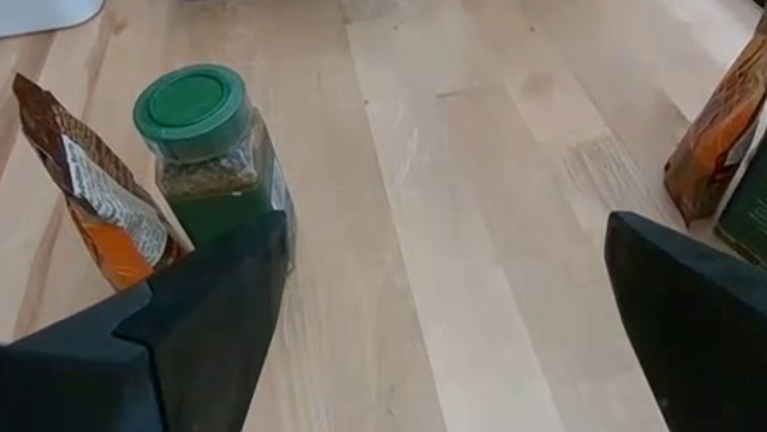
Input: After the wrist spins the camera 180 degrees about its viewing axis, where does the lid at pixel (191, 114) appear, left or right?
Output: Right
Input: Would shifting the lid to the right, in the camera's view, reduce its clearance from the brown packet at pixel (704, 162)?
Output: Yes
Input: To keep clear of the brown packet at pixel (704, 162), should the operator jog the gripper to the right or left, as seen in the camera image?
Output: Left
